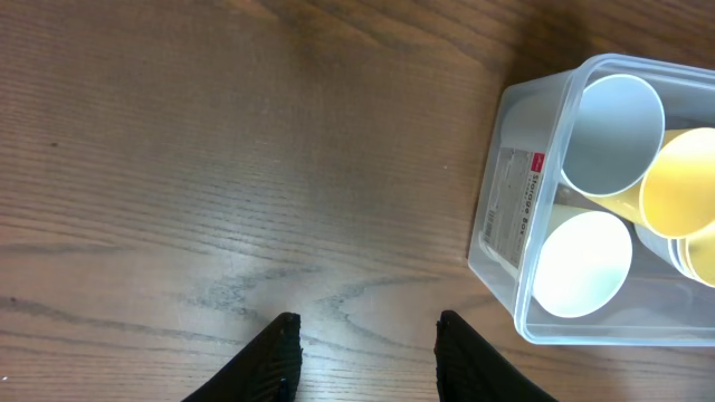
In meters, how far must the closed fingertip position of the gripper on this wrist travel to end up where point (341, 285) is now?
0.219

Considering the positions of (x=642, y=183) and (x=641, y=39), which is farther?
(x=641, y=39)

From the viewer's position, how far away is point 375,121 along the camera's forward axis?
28.3cm

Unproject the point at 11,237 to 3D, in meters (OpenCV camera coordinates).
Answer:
(-0.246, 0.025, 0.253)

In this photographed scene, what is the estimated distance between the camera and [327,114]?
27.5cm

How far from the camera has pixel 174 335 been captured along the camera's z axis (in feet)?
0.961

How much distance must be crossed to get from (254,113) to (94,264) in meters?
0.164

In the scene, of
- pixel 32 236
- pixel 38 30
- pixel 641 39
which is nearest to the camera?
pixel 38 30

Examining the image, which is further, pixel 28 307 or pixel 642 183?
pixel 28 307

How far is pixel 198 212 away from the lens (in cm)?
27.4

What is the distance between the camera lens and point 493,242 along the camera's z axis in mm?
279

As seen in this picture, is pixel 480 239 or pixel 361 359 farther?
pixel 361 359

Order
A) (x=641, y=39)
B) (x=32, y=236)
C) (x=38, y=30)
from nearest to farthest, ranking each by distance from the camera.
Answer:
(x=38, y=30) < (x=32, y=236) < (x=641, y=39)

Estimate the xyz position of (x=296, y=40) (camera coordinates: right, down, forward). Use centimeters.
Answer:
(-4.6, -11.5, 25.9)

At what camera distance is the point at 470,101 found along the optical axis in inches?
11.58

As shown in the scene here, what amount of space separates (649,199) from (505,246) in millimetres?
106

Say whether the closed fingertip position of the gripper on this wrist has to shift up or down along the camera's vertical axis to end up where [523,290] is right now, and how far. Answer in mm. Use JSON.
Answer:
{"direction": "down", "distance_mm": 24}

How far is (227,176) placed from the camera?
0.892ft

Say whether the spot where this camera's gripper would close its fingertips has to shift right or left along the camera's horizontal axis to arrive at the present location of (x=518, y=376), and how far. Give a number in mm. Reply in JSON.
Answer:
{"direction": "right", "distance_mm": 28}

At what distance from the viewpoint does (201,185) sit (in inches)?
10.62

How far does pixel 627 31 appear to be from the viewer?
0.305 metres

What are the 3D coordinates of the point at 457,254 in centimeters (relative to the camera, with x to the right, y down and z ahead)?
(8.6, 4.7, 32.5)

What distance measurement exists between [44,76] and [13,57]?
0.71 inches

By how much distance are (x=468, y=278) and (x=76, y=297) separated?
32.0 cm

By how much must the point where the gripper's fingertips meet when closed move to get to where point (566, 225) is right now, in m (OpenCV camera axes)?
(0.134, -0.019, 0.139)

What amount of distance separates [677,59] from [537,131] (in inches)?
8.07

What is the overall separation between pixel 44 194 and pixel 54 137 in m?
0.041
